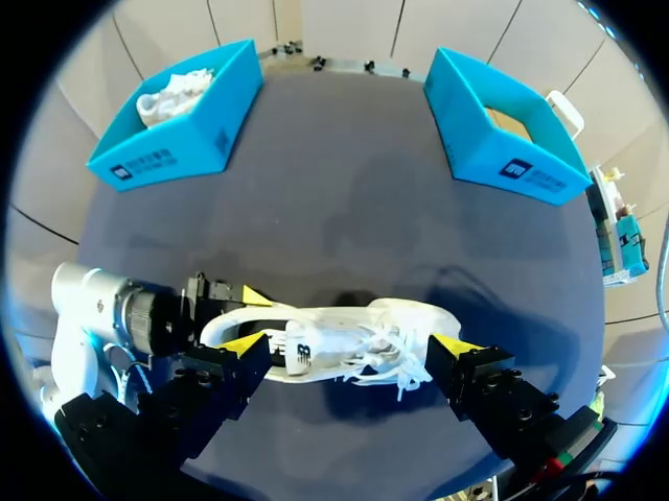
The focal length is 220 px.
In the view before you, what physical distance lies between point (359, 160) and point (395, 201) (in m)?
0.10

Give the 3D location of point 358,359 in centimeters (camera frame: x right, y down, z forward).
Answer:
(0.8, 9.7, 19.3)

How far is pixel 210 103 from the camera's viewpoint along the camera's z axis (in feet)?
0.73

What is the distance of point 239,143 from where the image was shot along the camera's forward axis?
33.8 centimetres

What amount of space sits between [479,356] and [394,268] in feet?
0.75

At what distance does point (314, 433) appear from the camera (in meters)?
0.24

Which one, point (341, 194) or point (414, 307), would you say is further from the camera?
point (341, 194)

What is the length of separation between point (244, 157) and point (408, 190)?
29.0cm

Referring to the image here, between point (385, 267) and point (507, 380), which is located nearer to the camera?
point (507, 380)

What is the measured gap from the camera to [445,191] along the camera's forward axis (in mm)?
340

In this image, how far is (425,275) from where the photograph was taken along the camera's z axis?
0.995 ft

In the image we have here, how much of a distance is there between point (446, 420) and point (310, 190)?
1.385 ft

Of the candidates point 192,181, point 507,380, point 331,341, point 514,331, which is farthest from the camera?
point 192,181

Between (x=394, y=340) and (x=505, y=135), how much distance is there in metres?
0.31

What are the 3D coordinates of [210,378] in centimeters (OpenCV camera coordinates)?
(-5.2, 4.6, 6.1)

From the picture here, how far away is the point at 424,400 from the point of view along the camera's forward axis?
259 mm

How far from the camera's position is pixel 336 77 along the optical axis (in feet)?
1.33

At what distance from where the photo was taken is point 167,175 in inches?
11.68

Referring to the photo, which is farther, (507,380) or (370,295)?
(370,295)

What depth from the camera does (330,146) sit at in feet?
1.13

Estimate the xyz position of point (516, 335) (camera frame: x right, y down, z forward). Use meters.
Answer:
(0.297, 0.141, 0.290)

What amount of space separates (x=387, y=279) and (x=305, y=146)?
0.849 ft

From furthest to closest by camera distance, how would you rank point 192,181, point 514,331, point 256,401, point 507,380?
point 192,181 → point 514,331 → point 256,401 → point 507,380
